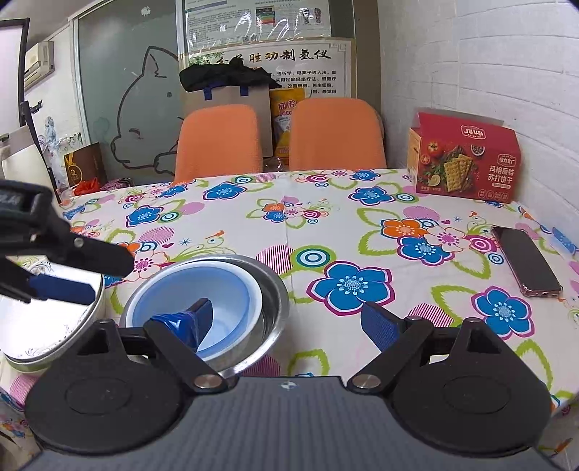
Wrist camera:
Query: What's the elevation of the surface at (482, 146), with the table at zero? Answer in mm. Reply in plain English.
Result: Measured up from the table, the surface at (482, 146) is at 112 mm.
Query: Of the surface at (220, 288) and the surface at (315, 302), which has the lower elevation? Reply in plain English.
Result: Of the surface at (220, 288) and the surface at (315, 302), the surface at (315, 302) is lower.
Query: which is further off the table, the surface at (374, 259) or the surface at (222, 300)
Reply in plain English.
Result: Of the surface at (374, 259) and the surface at (222, 300), the surface at (222, 300) is higher.
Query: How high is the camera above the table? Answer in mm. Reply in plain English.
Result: The lens's height over the table is 195 mm.
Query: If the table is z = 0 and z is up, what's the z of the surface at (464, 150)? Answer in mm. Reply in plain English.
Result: Relative to the table, the height of the surface at (464, 150) is 97 mm.
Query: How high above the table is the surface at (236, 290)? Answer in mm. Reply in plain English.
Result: Relative to the table, the height of the surface at (236, 290) is 36 mm.
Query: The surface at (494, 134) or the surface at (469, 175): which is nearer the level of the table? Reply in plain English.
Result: The one that's lower is the surface at (469, 175).
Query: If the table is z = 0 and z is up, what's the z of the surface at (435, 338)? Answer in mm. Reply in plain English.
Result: Measured up from the table, the surface at (435, 338) is at 117 mm.
